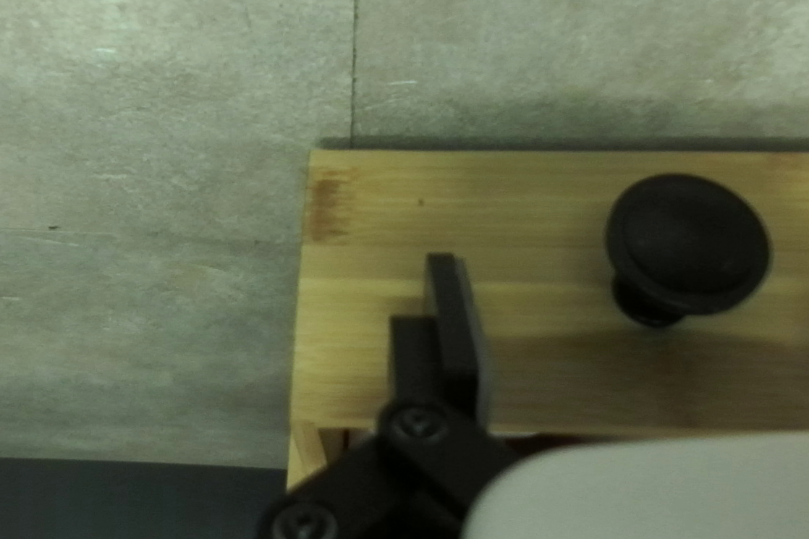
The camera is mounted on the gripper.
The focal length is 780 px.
Q1. Looking at the picture, what's the actual width of the round black knob?
A1. 3.2 cm

Q2. What's the range from the camera to the round black knob?
A2. 16.0 cm

